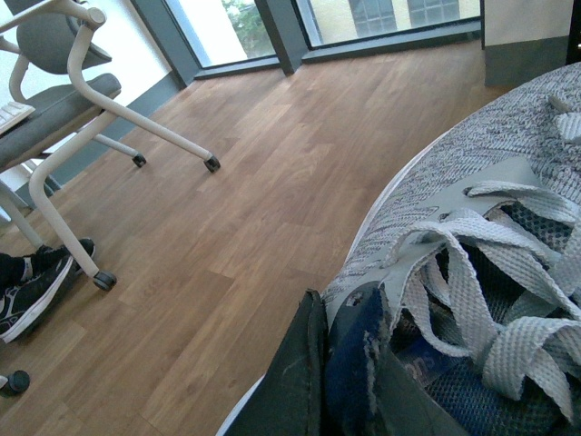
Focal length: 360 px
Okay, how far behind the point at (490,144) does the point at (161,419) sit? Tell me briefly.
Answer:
54.5 cm farther.
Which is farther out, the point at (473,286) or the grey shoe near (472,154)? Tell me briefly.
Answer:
My answer is the grey shoe near (472,154).
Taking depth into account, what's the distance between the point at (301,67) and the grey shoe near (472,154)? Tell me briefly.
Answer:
That's roughly 172.9 cm.
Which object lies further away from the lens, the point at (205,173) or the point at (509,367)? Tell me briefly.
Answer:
The point at (205,173) is farther.
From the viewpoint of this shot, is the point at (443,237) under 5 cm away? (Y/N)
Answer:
N.
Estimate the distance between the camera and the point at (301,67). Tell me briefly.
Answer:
Maybe 171.5 cm.
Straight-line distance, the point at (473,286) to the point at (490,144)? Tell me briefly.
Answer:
Looks like 7.3 cm.
